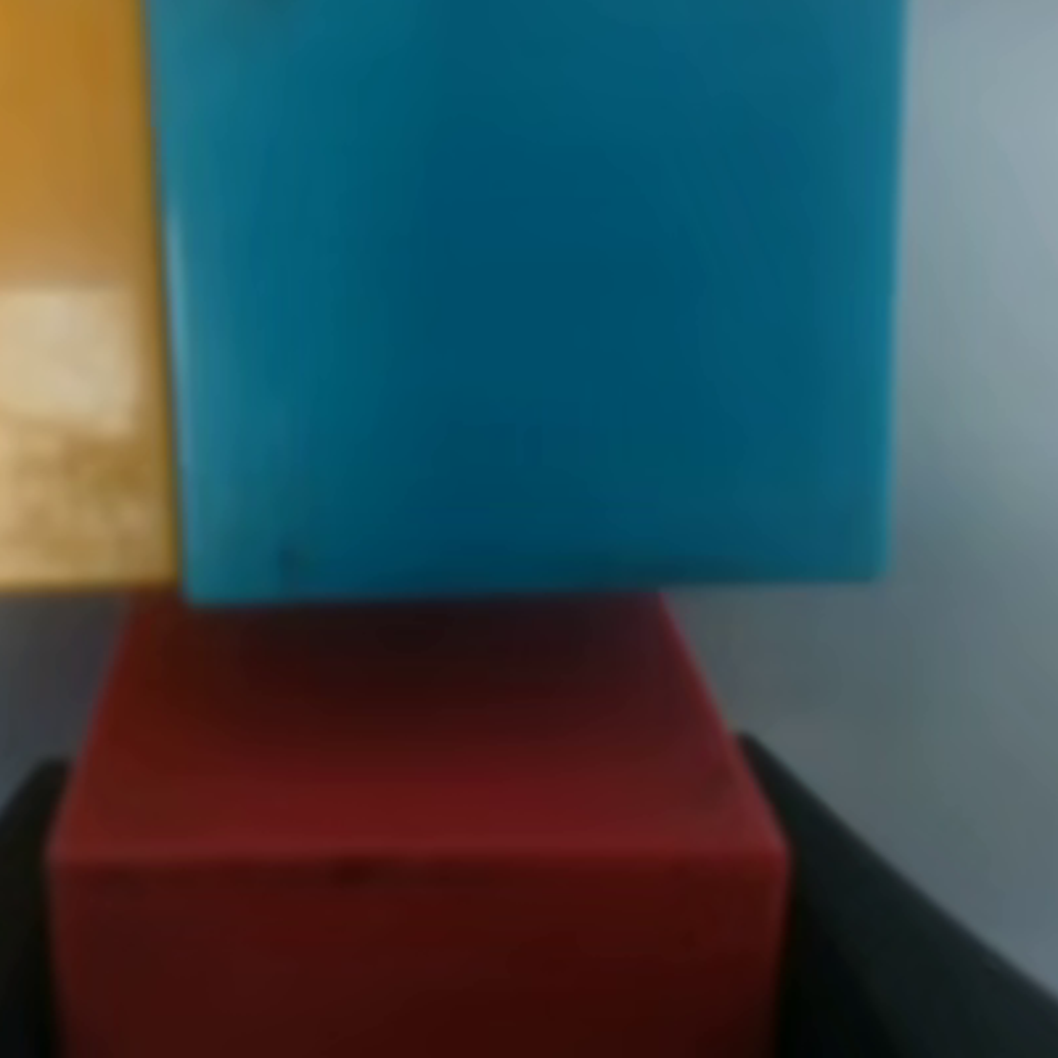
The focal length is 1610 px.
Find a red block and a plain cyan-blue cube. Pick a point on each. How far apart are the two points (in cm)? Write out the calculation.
Red block: at (411, 858), depth ≈ 9.3 cm
Plain cyan-blue cube: at (527, 117), depth ≈ 8.0 cm
Difference in the image plane ≈ 4.1 cm
Depth difference = 9.3 - 8.0 = 1.3 cm
Straight-line distance = √(difference in the image plane² + depth difference²) = √(4.1² + 1.3²) = 4.3 cm
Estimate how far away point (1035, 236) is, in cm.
12.6
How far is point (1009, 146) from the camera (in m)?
0.12
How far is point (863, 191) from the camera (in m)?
0.08
